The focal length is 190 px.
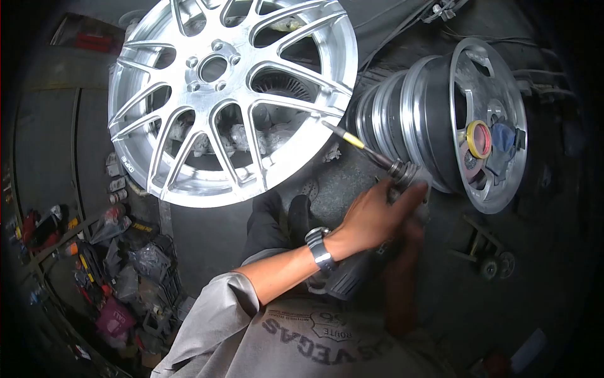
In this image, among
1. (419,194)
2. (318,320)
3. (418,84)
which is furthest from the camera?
(418,84)

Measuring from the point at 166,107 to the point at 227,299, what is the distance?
1.233 ft

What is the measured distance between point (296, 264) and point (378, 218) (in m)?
0.128

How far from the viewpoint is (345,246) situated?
0.246 metres

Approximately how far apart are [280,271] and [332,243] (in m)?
0.082

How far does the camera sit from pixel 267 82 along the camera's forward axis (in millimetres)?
736

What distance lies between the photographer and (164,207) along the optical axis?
1207mm

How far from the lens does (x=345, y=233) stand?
0.251 m

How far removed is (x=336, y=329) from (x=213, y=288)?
0.196 m

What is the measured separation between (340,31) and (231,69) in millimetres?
225

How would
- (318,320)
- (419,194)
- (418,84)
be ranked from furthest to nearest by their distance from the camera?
(418,84), (318,320), (419,194)

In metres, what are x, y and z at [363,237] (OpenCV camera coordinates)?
(0.088, 0.058, 0.241)

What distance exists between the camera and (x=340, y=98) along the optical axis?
0.287 meters

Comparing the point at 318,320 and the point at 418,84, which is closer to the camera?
the point at 318,320

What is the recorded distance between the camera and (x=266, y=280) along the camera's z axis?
10.06 inches

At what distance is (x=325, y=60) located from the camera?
35.3 cm

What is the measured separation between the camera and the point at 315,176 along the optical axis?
1145 mm

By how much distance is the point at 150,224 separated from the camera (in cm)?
120.8

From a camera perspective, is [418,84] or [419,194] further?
[418,84]

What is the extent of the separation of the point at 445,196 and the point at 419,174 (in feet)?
4.268

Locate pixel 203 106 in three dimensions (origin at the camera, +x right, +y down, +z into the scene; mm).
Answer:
(-184, -169, 319)

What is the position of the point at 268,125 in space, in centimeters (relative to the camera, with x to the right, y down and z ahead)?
(-13.6, -31.6, 86.0)

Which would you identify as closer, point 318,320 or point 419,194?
point 419,194
